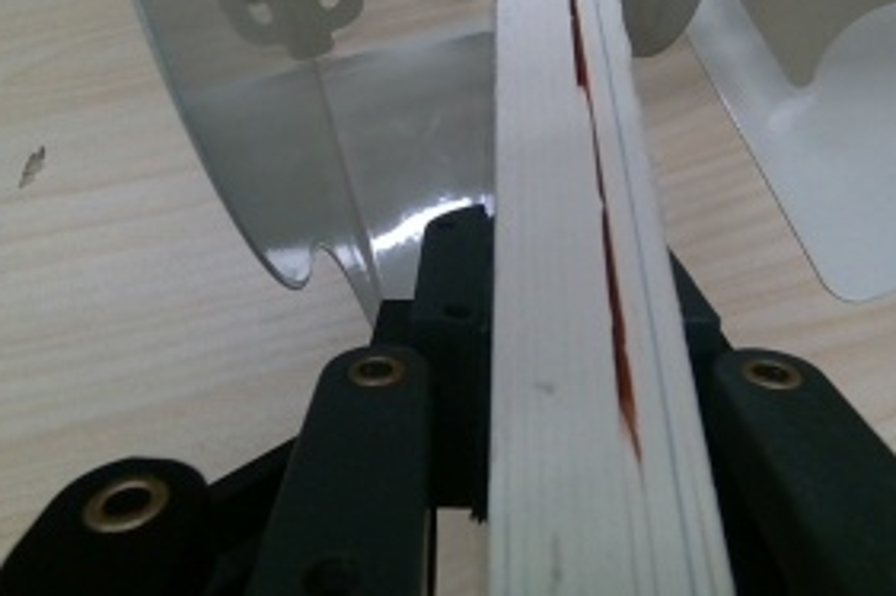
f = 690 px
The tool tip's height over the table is 9.9 cm.
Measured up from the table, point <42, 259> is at 0.0 cm.
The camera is 20.7 cm above the table.
